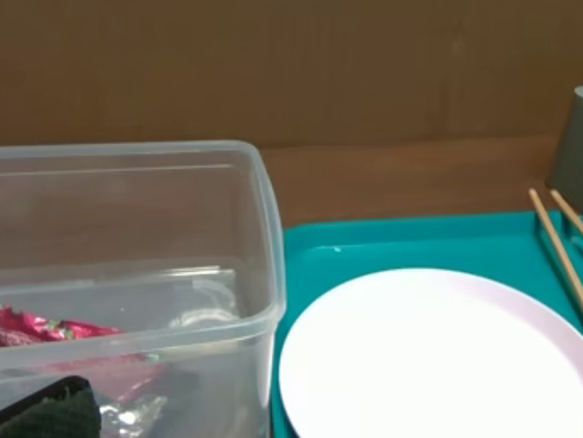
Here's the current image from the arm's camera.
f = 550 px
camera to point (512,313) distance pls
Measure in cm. approximately 34.8 centimeters
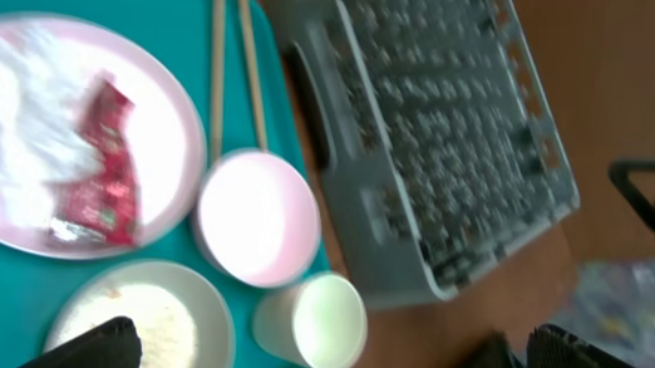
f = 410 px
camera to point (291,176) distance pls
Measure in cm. approximately 39.1 centimeters
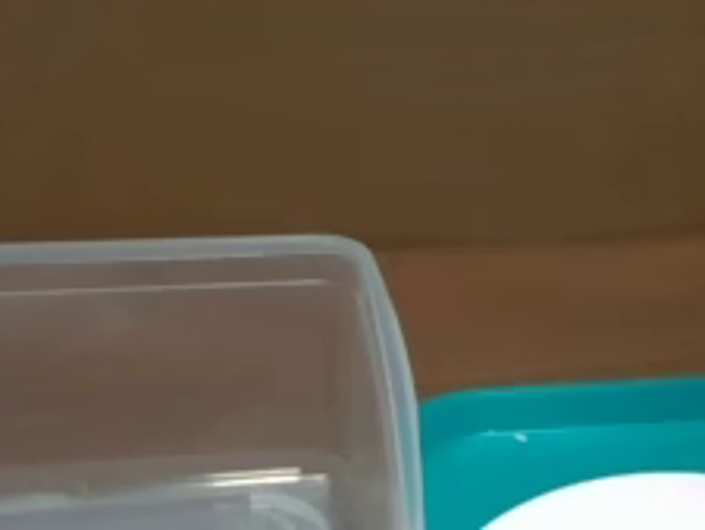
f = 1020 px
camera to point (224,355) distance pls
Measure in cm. approximately 38.1 centimeters
